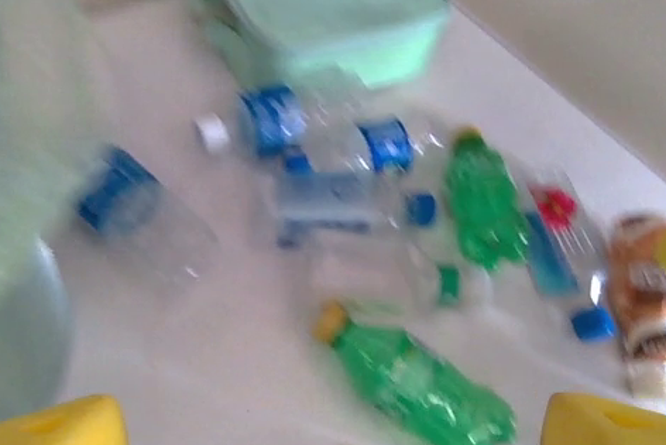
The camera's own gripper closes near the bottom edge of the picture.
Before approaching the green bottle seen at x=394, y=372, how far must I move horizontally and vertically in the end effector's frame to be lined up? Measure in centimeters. Right by 4.6 cm / down by 19.4 cm
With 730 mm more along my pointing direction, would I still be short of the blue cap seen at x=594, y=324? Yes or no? No
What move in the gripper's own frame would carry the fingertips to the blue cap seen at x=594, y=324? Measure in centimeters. Right by 22.2 cm / down by 20.8 cm / forward by 30.9 cm
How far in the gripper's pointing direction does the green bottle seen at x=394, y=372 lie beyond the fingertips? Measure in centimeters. 23.4 cm
